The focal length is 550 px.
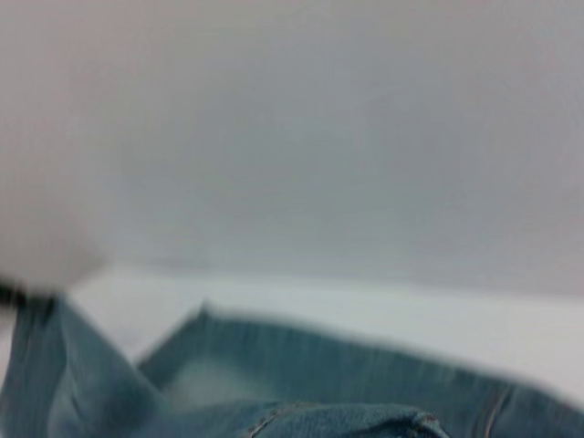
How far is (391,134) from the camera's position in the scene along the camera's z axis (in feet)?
1.382
